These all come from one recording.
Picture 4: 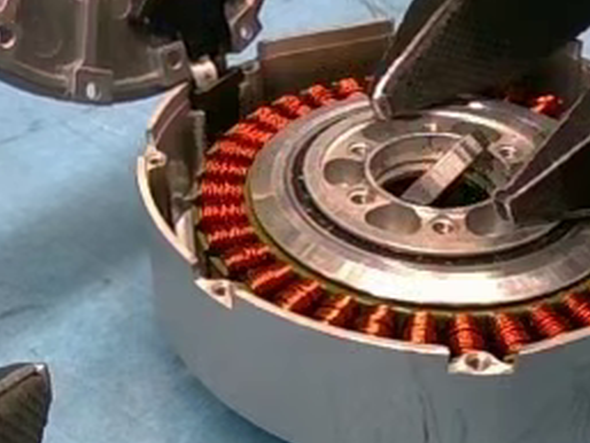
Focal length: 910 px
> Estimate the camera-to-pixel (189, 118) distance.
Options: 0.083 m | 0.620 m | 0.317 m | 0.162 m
0.162 m
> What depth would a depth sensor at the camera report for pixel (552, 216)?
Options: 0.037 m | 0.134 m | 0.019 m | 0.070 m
0.134 m
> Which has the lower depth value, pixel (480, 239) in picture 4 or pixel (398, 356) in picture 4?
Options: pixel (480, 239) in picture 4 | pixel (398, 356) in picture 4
pixel (398, 356) in picture 4
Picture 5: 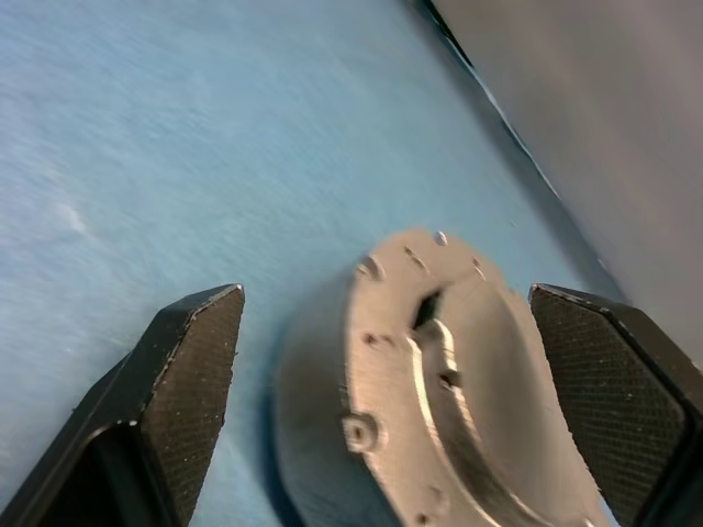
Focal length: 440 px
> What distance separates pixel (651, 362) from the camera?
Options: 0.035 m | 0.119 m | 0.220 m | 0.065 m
0.065 m
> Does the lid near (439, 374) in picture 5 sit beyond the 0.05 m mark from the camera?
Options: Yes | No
Yes
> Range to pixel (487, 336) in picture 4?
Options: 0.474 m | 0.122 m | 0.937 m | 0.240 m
0.122 m
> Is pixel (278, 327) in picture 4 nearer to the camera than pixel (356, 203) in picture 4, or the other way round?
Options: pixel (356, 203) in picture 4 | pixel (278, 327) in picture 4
pixel (278, 327) in picture 4
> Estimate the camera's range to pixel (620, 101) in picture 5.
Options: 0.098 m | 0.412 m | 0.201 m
0.412 m
